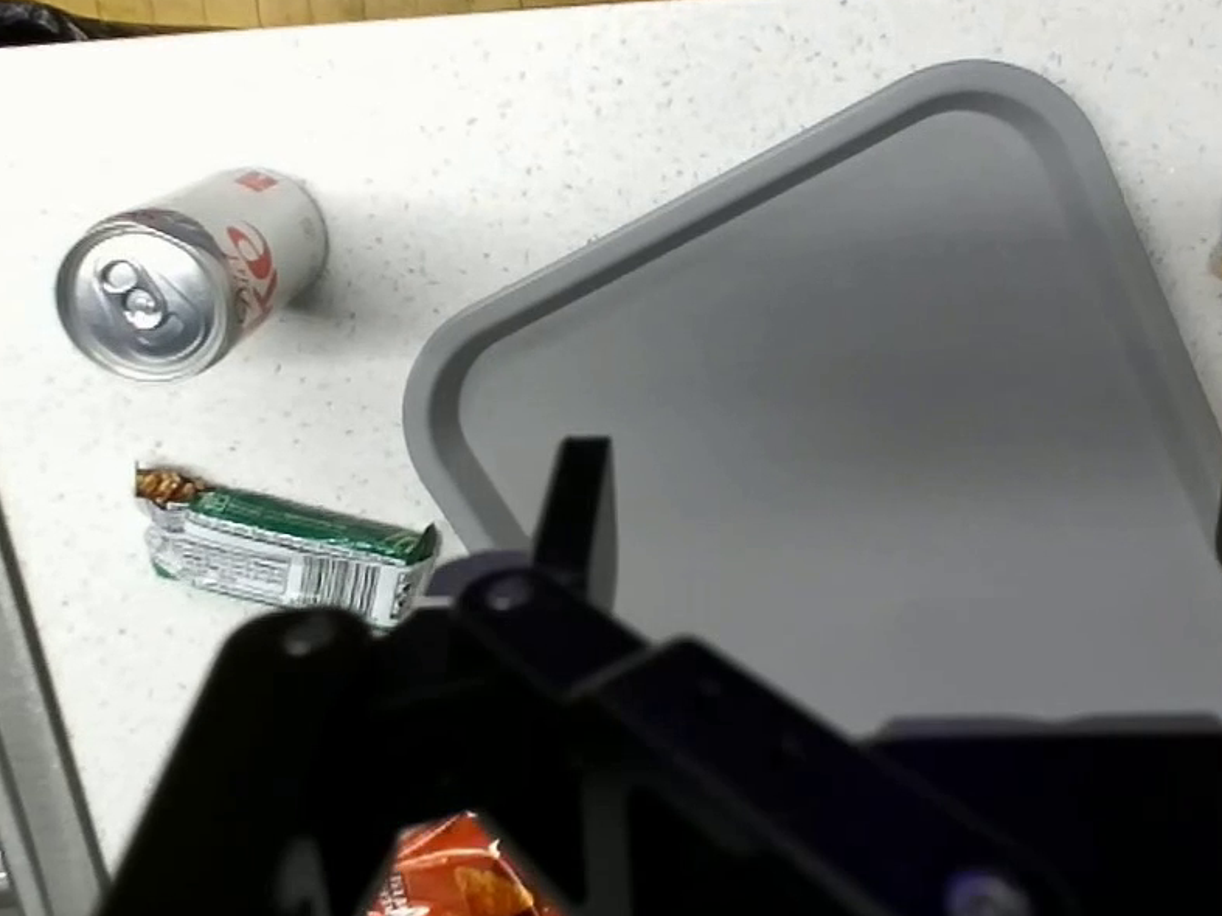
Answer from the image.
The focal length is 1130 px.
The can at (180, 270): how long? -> 10.3 centimetres.
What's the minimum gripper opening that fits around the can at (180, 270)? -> 5.4 centimetres.
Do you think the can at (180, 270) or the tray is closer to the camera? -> The can.
